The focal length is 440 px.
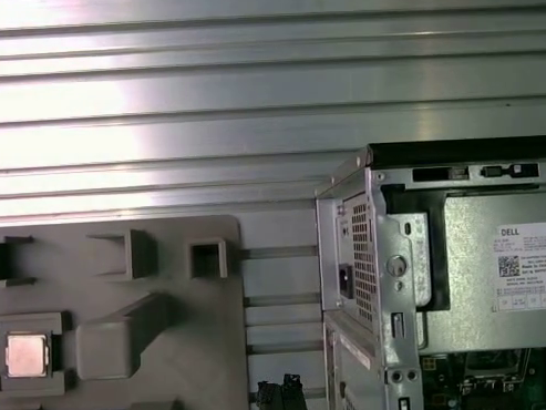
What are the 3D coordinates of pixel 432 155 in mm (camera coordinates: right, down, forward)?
(74, -23, 207)

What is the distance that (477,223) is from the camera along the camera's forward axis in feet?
0.710

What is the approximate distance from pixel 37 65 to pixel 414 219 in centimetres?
34.0

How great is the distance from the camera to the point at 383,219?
20.1cm

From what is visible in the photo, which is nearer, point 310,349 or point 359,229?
point 359,229

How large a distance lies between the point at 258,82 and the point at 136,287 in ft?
0.660

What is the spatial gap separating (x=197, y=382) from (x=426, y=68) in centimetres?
33.1

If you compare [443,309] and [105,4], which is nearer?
[443,309]

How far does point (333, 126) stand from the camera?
0.381 metres

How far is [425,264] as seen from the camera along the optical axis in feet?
0.662

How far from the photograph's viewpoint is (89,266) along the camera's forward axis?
35.2 cm

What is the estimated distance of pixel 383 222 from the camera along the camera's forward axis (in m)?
0.201

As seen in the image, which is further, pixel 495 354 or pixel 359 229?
pixel 495 354

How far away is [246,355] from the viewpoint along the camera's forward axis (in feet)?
1.174

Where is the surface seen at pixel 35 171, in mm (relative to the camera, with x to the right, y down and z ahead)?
(-202, -29, 365)

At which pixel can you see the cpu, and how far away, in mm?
[27,355], 330 mm

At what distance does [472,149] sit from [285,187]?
185 mm

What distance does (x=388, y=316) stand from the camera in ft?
0.648
